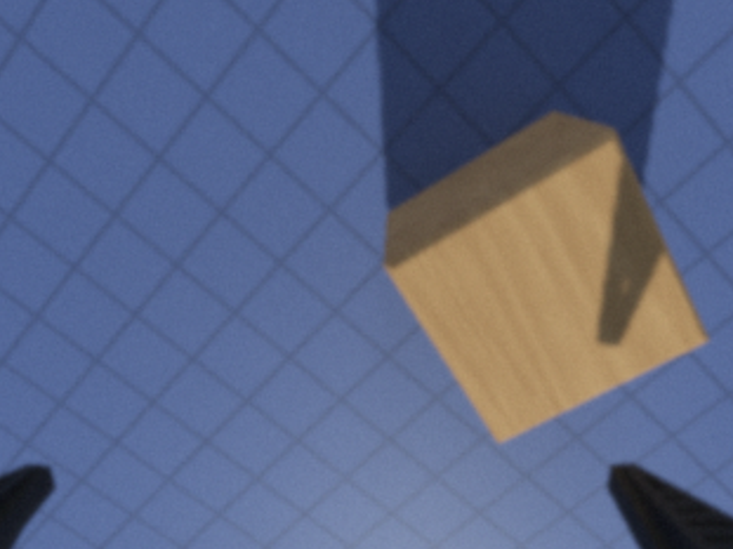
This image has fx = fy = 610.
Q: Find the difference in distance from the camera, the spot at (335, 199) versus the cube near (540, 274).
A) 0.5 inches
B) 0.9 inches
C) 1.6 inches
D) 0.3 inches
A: C) 1.6 inches
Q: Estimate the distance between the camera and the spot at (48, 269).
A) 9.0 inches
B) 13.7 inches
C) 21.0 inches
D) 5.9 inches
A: D) 5.9 inches
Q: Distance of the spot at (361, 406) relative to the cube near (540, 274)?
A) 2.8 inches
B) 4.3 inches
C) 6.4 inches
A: A) 2.8 inches
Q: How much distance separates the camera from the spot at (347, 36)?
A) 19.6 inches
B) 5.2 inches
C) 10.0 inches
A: B) 5.2 inches
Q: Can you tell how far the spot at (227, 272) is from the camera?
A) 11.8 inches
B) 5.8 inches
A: B) 5.8 inches
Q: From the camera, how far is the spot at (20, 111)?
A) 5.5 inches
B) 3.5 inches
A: A) 5.5 inches
